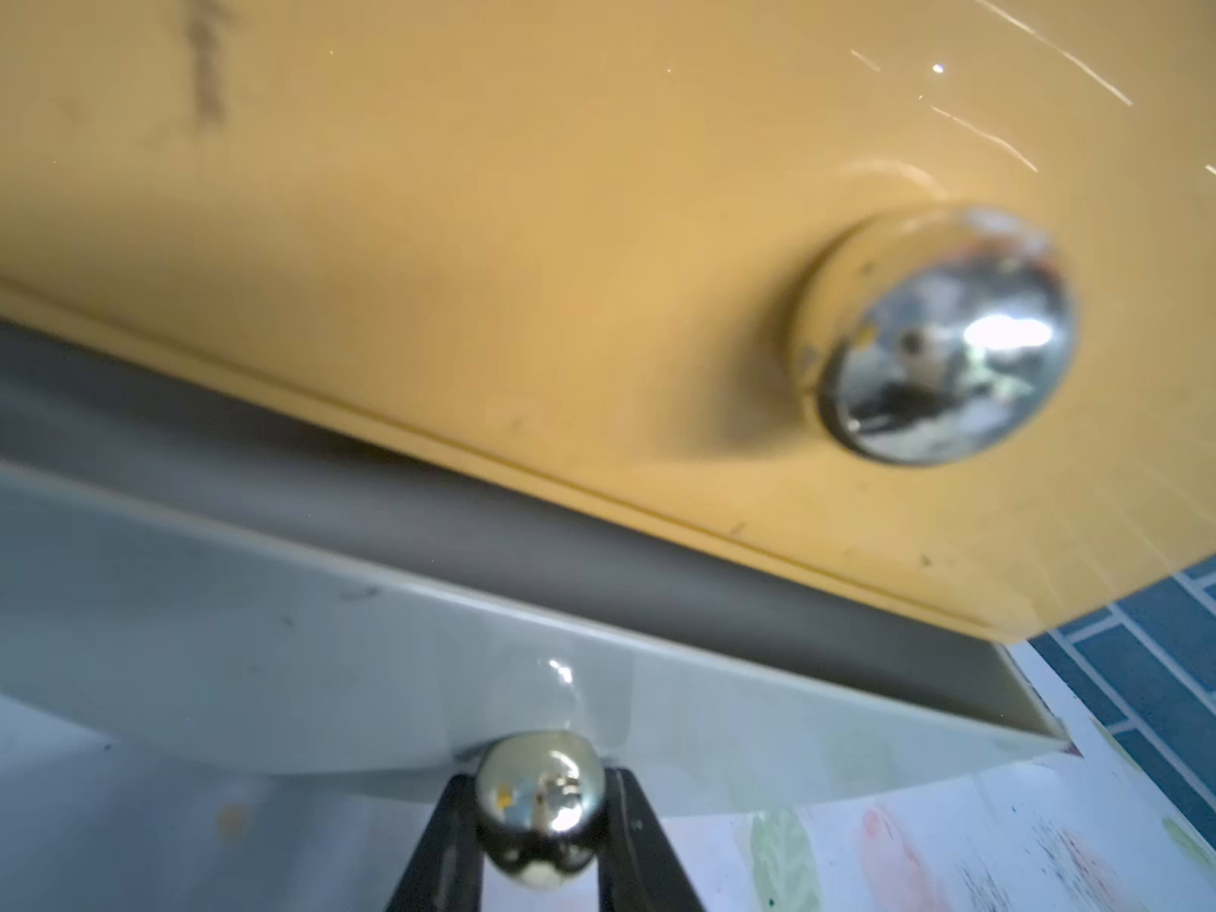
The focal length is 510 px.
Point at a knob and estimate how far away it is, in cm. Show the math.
Location: (931, 349)
Endpoints: (894, 214), (969, 454)
Span in the image = √((969 - 894)² + (454 - 214)²) = 251 px
True span ≈ 2.2 cm
Depth = focal length · true span / span in the image = 510 · 2.2 / 251 = 4.5 cm
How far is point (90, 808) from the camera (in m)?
0.10
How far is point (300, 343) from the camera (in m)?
0.05
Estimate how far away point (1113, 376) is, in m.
0.07
